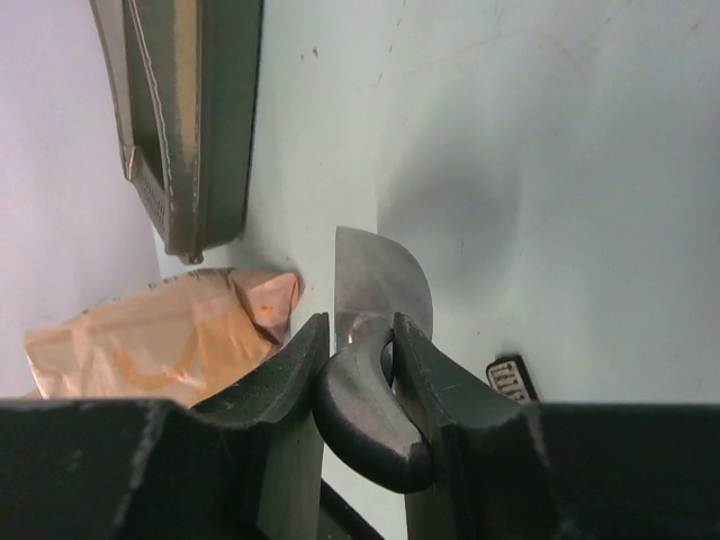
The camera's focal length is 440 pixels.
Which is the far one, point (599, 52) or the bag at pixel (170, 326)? the bag at pixel (170, 326)
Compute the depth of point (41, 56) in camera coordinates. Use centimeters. 78.3 centimeters
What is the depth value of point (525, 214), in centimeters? 22.9 centimeters
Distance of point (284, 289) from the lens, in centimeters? 43.7 centimeters
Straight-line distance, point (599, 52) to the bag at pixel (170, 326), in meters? 0.384 meters
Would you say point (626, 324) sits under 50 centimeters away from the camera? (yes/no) yes
